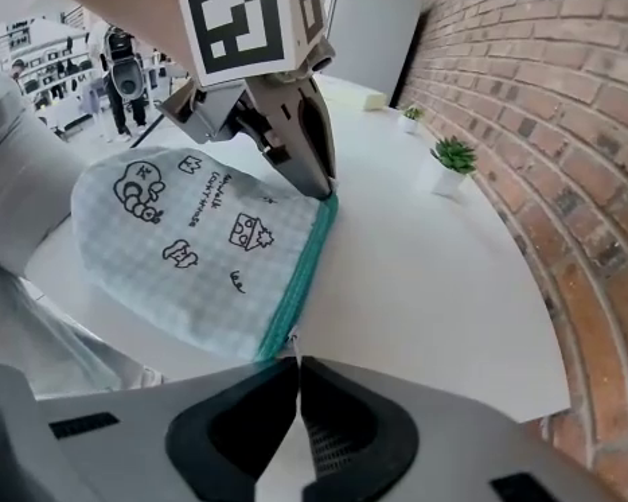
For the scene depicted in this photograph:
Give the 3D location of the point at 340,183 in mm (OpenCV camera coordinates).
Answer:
(35, -86, 251)

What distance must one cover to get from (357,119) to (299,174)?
19.43 inches

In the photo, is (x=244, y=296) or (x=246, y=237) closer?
(x=244, y=296)

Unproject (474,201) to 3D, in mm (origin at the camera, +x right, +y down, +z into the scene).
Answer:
(308, -98, 332)

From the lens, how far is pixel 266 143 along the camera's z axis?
0.15 meters

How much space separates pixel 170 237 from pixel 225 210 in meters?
0.04

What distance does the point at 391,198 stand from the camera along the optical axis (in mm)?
254

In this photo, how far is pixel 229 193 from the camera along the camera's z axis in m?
0.13

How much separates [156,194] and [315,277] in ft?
0.42

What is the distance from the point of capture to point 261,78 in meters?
0.10

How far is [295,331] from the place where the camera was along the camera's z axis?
115 millimetres

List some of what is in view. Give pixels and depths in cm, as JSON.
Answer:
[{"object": "teal zip", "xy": [304, 269], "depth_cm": 13.1}]

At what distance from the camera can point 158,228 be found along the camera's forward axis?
0.11 m

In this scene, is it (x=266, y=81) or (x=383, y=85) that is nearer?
(x=266, y=81)

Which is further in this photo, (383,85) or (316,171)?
(383,85)

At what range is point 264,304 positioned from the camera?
0.11m

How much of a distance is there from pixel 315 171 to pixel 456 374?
199 millimetres

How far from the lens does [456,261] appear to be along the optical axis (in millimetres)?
200
